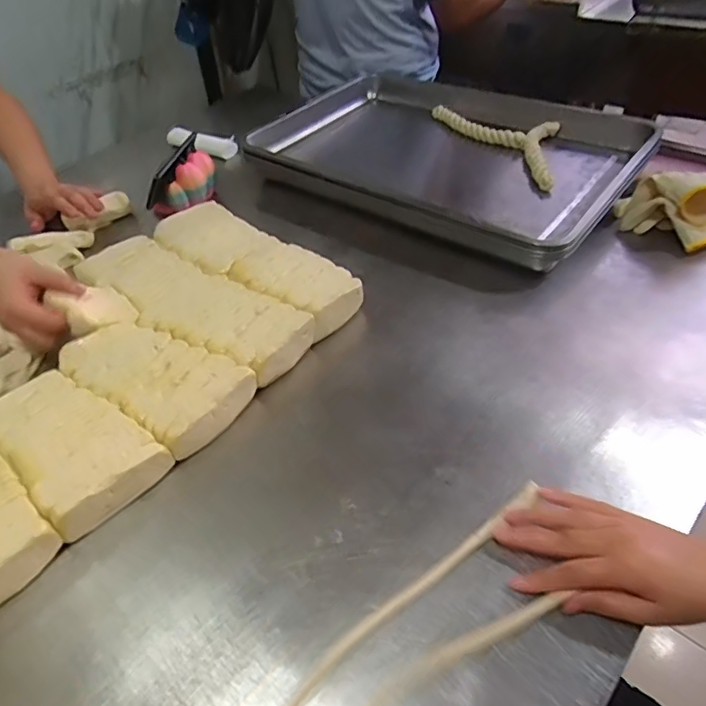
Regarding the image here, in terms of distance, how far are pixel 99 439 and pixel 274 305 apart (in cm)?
22.9

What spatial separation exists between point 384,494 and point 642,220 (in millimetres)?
521

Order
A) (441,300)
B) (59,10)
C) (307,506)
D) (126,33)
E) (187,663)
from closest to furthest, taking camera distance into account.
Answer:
(187,663), (307,506), (441,300), (59,10), (126,33)

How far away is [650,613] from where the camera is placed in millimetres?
376

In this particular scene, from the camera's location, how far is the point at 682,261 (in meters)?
0.667

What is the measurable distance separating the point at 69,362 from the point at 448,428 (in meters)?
0.415

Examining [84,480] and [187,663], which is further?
[84,480]

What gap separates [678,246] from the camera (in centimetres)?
67.8

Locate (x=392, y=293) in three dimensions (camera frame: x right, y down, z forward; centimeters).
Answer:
(5.2, -7.7, 68.0)

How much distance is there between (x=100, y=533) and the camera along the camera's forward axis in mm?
475

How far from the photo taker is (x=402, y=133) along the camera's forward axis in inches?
42.39

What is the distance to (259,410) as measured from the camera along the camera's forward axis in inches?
22.55

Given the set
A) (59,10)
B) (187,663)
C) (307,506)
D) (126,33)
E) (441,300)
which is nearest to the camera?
(187,663)

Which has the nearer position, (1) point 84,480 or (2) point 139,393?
(1) point 84,480

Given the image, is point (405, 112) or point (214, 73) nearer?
point (405, 112)

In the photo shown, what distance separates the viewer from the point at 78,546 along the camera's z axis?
0.468 m

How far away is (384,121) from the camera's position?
43.47 inches

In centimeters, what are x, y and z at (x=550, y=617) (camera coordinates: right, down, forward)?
(15.1, 20.2, 40.0)

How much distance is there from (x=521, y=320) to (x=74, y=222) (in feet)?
2.348

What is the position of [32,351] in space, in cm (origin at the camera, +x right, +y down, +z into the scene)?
(-39.2, -0.2, 64.2)

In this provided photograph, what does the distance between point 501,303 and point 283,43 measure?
4.992 feet

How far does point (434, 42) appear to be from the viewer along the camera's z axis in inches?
52.13
